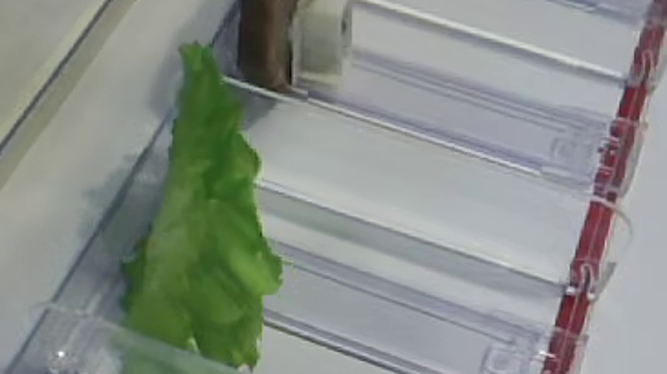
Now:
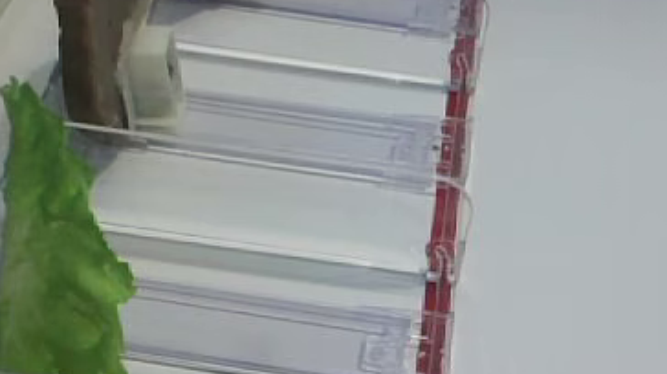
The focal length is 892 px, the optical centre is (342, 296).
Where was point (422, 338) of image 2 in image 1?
[549, 355]
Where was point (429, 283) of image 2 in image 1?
[567, 296]
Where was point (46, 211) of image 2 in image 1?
[209, 188]
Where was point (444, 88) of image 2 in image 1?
[621, 82]
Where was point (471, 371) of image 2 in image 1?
out of view
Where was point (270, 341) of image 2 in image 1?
[396, 329]
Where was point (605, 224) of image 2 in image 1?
out of view
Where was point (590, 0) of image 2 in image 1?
out of view
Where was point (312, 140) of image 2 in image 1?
[473, 119]
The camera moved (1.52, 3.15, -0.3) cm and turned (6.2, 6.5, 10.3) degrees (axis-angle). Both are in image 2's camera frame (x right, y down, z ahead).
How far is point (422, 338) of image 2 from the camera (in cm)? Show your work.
Match in image 1: (549, 355)
Lens distortion: small
Corrected for the turn = (549, 355) rotated by (-6.2, -6.5, -10.3) degrees = (462, 422)
Parallax in y = 422 - 338 = 84 px
Pixels from centre = 422 - 296 = 126 px
Depth = (focal length × move down - pixels from centre × move ahead) / parallax = (892 × 3.15 - 126 × (-0.3)) / 84 = (2809.8 - (-37.8)) / 84 = 2847.6 / 84 = 33.9 cm
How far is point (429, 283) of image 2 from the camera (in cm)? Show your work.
Match in image 1: (567, 296)
Lens distortion: small
Corrected for the turn = (567, 296) rotated by (-6.2, -6.5, -10.3) degrees = (468, 361)
Parallax in y = 361 - 283 = 78 px
Pixels from centre = 361 - 296 = 65 px
Depth = (focal length × move down - pixels from centre × move ahead) / parallax = (892 × 3.15 - 65 × (-0.3)) / 78 = (2809.8 - (-19.5)) / 78 = 2829.3 / 78 = 36.3 cm
